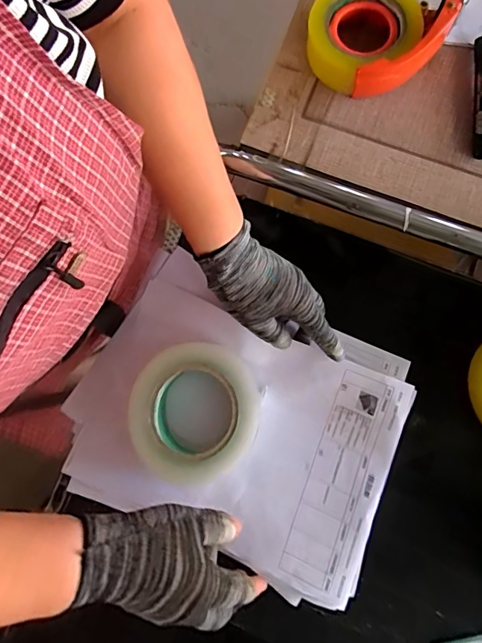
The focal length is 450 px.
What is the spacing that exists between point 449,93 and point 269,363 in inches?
13.89

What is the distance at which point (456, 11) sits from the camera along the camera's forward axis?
15.19 inches

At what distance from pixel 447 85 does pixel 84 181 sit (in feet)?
1.361

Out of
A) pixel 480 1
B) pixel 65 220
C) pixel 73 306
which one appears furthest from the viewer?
pixel 480 1

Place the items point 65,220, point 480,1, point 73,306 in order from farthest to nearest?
1. point 480,1
2. point 73,306
3. point 65,220

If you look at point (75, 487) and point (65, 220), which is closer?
point (65, 220)

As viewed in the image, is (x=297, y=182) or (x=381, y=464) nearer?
(x=297, y=182)

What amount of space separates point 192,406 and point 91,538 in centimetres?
15.7

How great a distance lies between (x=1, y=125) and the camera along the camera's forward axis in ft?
0.648

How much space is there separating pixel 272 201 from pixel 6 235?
0.336 metres

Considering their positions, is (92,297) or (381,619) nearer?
(92,297)

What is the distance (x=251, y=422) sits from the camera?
45.9cm

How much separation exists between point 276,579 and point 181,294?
282mm

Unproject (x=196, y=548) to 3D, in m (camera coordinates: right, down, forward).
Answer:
(-0.033, 0.166, 0.404)

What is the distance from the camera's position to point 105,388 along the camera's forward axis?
52.0 cm

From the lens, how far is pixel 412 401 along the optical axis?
1.547ft

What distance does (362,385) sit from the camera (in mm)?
470

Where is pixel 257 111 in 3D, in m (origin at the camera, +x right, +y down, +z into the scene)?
(0.018, -0.241, 0.467)

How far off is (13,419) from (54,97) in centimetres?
51.6

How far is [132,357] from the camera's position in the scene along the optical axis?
20.48 inches

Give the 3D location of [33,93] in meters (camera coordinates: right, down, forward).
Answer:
(-0.102, -0.114, 0.204)

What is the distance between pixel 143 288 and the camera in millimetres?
516

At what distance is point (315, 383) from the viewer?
483mm
